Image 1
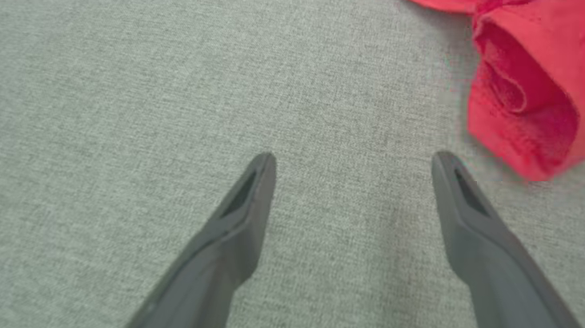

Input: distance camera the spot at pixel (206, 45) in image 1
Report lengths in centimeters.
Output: 19.3 cm.
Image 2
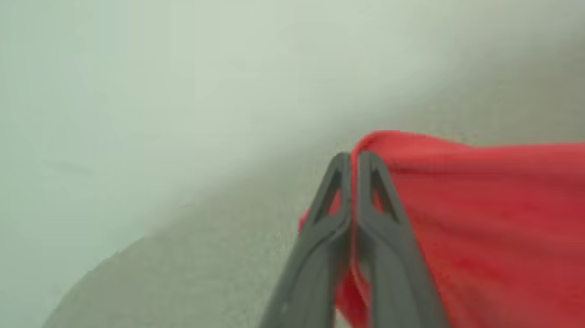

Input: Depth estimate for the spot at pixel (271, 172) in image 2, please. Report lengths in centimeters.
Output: 33.6 cm.
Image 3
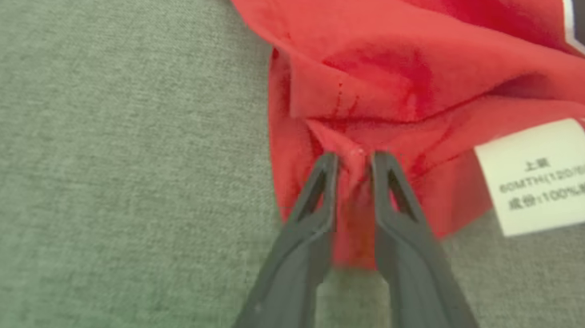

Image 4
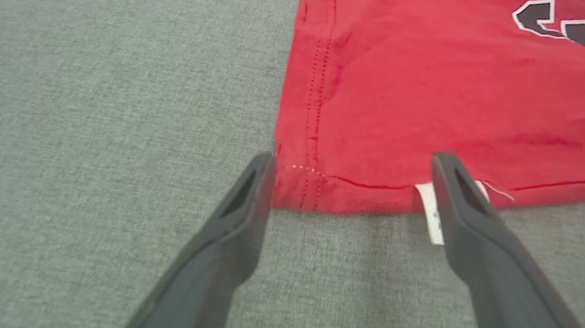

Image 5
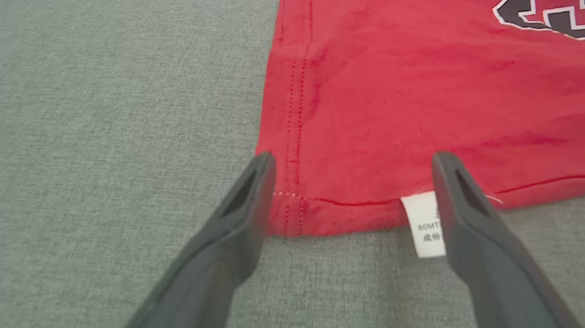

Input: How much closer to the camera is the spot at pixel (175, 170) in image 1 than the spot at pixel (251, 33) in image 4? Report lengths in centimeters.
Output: 5.8 cm.
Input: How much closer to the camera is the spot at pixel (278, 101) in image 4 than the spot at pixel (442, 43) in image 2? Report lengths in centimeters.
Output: 22.8 cm.
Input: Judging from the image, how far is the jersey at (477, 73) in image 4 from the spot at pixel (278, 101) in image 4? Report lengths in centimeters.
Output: 11.0 cm.
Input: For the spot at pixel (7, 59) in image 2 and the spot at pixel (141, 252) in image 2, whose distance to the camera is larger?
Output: The spot at pixel (7, 59) in image 2.
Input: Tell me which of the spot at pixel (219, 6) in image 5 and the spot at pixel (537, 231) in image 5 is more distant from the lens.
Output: The spot at pixel (219, 6) in image 5.
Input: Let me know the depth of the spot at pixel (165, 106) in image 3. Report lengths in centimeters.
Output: 12.5 cm.
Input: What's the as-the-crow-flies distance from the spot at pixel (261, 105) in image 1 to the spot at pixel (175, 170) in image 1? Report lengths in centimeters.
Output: 4.5 cm.
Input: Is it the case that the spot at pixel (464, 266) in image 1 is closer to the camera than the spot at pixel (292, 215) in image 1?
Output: Yes.
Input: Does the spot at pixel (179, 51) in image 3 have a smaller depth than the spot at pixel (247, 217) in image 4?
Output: No.
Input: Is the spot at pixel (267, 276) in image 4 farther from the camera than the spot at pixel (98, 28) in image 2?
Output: No.
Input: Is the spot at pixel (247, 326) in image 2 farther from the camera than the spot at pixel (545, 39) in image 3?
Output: Yes.
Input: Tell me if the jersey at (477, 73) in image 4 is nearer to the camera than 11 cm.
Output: No.
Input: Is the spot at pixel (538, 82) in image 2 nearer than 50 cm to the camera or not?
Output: Yes.
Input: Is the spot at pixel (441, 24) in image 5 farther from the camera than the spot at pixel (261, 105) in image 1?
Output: Yes.
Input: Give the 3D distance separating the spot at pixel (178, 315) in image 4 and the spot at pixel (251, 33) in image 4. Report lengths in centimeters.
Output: 17.6 cm.
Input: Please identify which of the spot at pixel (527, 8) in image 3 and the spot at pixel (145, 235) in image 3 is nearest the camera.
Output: The spot at pixel (145, 235) in image 3.
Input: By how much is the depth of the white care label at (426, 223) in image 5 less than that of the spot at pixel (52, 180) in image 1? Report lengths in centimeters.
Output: 2.3 cm.
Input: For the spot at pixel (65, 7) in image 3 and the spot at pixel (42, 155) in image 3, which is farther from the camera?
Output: The spot at pixel (65, 7) in image 3.
